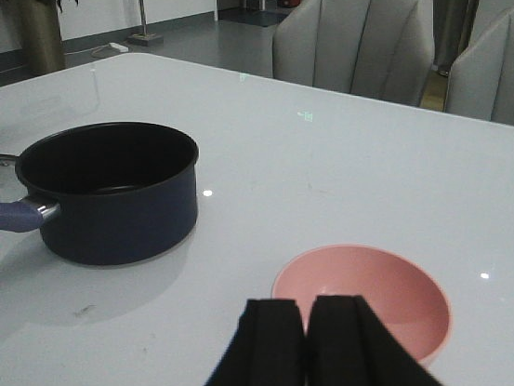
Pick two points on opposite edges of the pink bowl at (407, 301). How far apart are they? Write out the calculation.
Real size ≈ 13.1 cm
Edge pixels: (282, 269), (450, 322)
Size in the image = sqrt((450 - 282)^2 + (322 - 269)^2) = 176 px
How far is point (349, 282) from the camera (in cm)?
40.9
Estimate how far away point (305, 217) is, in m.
0.546
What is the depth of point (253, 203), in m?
0.565
